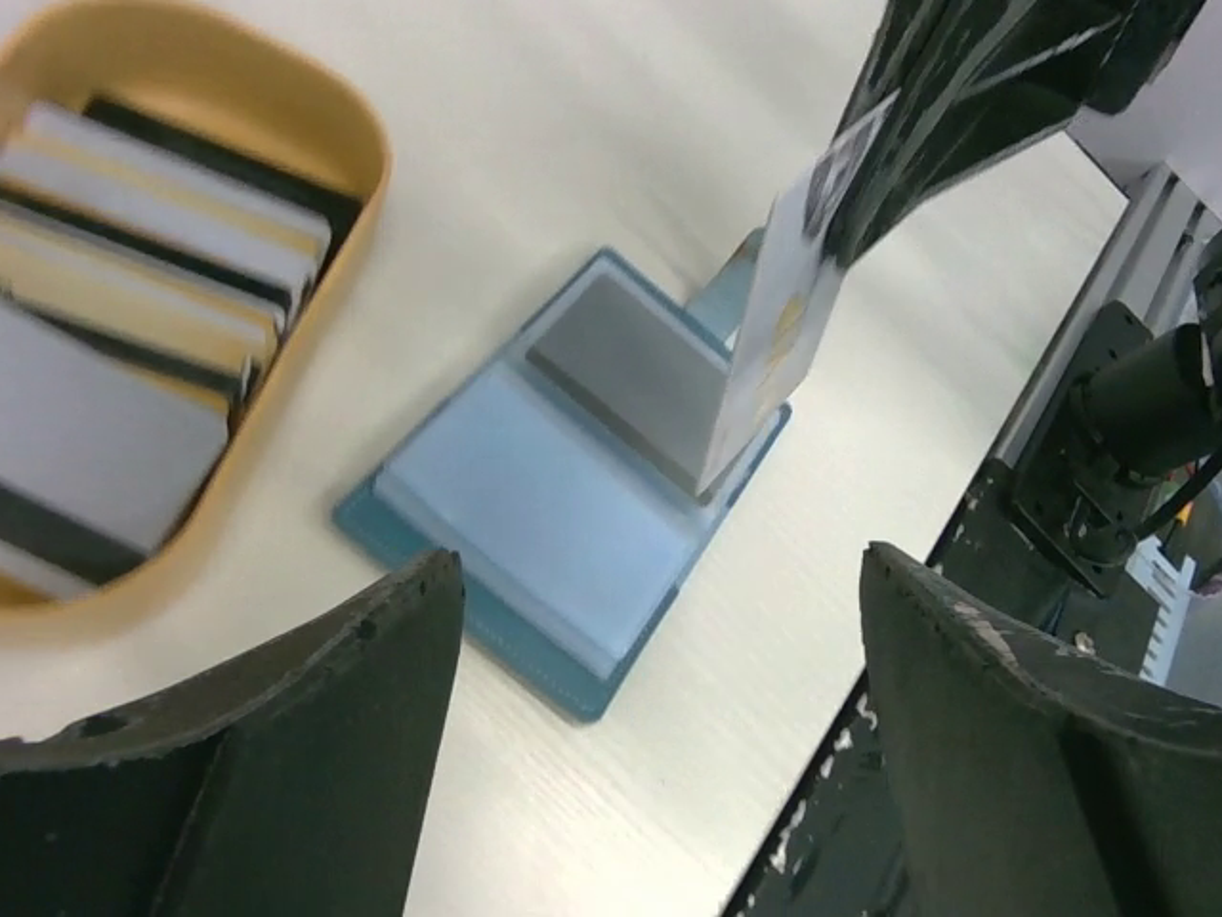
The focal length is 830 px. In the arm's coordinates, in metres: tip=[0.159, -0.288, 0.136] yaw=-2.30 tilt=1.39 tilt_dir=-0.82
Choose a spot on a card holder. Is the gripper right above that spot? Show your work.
Card holder: at (170, 75)
Going straight down, the gripper lands at: (492, 700)
Offset right in the image: about -0.131 m
Offset up in the image: about 0.182 m
Image right, in the arm's axes = (cos(yaw), sin(yaw)) = (cos(-2.30), sin(-2.30)) = (-0.666, -0.746)
Image up, in the arm's axes = (-sin(yaw), cos(yaw)) = (0.746, -0.666)
Move = offset right * image right + offset up * image up = -0.131 * (-0.666, -0.746) + 0.182 * (0.746, -0.666) = (0.223, -0.023) m
New position = tip + move = (0.159, -0.288) + (0.223, -0.023) = (0.382, -0.311) m
Distance to move = sqrt(0.223^2 + (-0.023)^2) = 0.224 m
Lined up (within 0.02 m)? 0.224 >= 0.02, so no
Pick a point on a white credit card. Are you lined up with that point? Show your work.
White credit card: at (800, 276)
Going straight down, the gripper lands at: (492, 700)
Offset right in the image: about 0.022 m
Offset up in the image: about 0.057 m
Image right, in the arm's axes = (cos(yaw), sin(yaw)) = (cos(-2.30), sin(-2.30)) = (-0.666, -0.746)
Image up, in the arm's axes = (-sin(yaw), cos(yaw)) = (0.746, -0.666)
Move = offset right * image right + offset up * image up = 0.022 * (-0.666, -0.746) + 0.057 * (0.746, -0.666) = (0.028, -0.054) m
New position = tip + move = (0.159, -0.288) + (0.028, -0.054) = (0.187, -0.342) m
Distance to move = sqrt(0.028^2 + (-0.054)^2) = 0.061 m
Lined up (within 0.02 m)? 0.061 >= 0.02, so no
